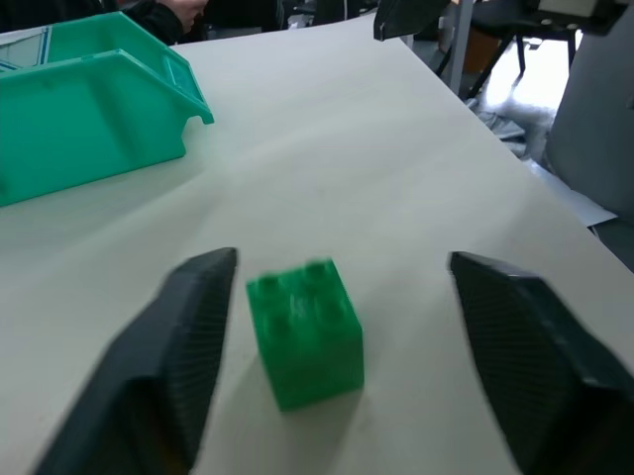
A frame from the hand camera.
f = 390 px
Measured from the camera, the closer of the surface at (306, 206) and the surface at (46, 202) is the surface at (306, 206).
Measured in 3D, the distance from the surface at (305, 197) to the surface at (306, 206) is 0.9 cm.
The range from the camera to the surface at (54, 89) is 22.2 cm.
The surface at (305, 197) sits 23.3 cm from the camera.
